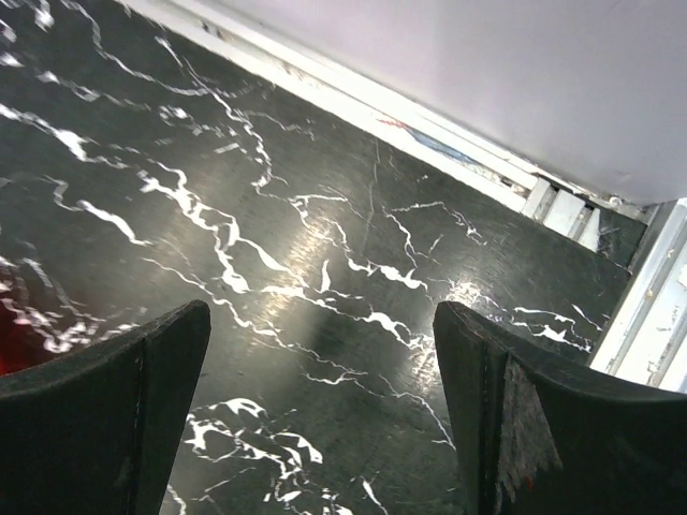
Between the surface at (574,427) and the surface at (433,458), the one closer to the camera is the surface at (574,427).
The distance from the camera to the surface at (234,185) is 12.1 in.
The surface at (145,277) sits 12.0 in from the camera.
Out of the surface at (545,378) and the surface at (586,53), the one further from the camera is the surface at (586,53).
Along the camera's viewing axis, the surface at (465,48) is 9.5 in out.
